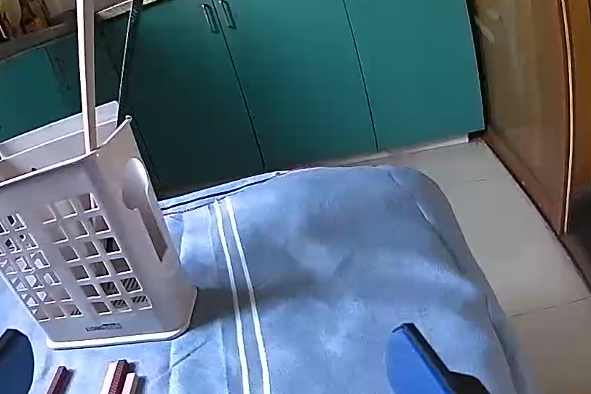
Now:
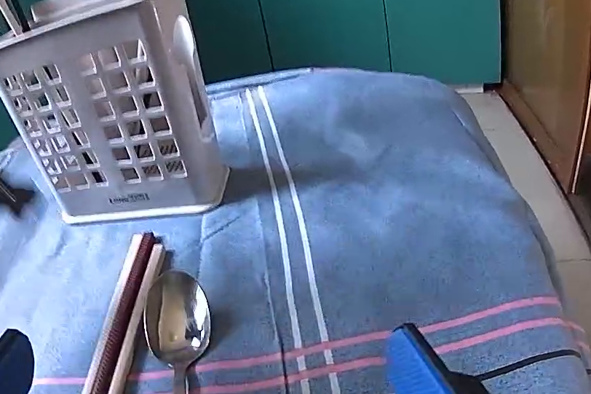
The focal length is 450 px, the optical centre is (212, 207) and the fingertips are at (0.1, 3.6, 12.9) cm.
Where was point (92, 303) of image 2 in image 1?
out of view
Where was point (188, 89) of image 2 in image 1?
[143, 230]
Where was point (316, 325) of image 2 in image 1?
out of view
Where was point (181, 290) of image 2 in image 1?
out of view
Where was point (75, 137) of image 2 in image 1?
[46, 276]
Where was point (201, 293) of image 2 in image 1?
out of view
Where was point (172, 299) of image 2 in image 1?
out of view
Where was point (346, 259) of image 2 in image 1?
[301, 381]
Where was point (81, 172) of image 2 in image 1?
[56, 304]
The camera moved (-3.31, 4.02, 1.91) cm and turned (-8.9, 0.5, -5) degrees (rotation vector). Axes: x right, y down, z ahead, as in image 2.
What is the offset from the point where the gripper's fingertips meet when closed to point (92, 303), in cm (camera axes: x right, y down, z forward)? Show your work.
Match in image 1: out of view, so can't triangulate
Estimated depth ≈ 27.5 cm
Right of the camera ≈ -7.7 cm
Down from the camera ≈ 6.1 cm
Offset = (right, down, depth) - fingertips = (-7.7, 6.1, 27.5) - (0.1, 3.6, 12.9) = (-7.8, 2.5, 14.6) cm
Between the fingers? no
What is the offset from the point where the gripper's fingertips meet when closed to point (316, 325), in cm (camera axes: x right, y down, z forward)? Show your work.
Match in image 1: out of view, so can't triangulate
Estimated depth ≈ 22.0 cm
Right of the camera ≈ 5.3 cm
Down from the camera ≈ 6.0 cm
Offset = (right, down, depth) - fingertips = (5.3, 6.0, 22.0) - (0.1, 3.6, 12.9) = (5.2, 2.4, 9.1) cm
Between the fingers? no
